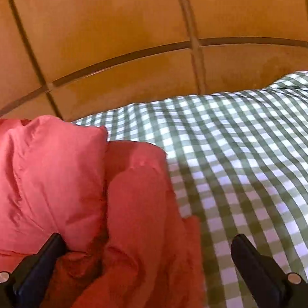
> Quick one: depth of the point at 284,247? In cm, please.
16.2
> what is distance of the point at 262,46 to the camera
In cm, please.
44.4
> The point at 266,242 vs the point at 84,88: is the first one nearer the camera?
yes
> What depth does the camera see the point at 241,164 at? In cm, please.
28.3
